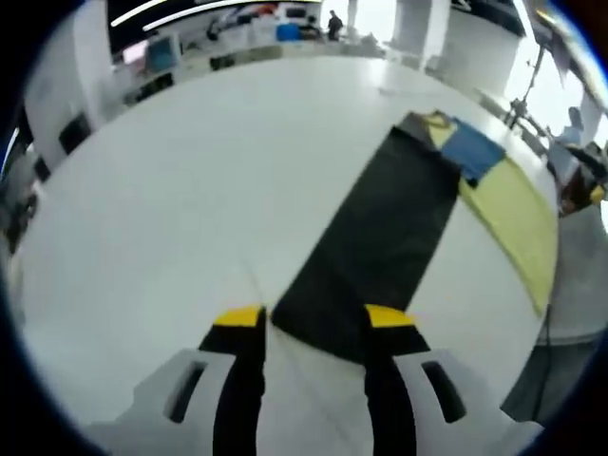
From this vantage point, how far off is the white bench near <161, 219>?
I'd estimate 0.182 meters.

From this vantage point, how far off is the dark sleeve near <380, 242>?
I'd estimate 0.175 meters.

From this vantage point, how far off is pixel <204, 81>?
I'd estimate 0.519 meters.

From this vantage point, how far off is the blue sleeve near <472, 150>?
I'd estimate 0.298 meters.

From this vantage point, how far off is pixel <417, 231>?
I'd estimate 0.183 meters.

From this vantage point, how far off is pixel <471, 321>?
I'd estimate 0.129 meters.

